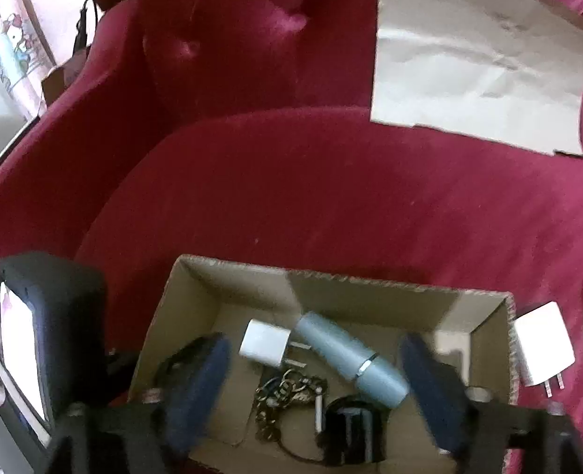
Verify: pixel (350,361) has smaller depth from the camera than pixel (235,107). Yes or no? yes
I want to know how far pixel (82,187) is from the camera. 0.356 meters
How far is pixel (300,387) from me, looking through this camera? 0.171 meters
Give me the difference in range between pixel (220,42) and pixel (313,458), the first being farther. 0.216 meters
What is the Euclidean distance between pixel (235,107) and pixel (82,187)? 0.276 meters
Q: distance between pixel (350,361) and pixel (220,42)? 0.452 meters
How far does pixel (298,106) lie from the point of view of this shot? 0.405 meters
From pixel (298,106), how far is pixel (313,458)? 0.427 meters
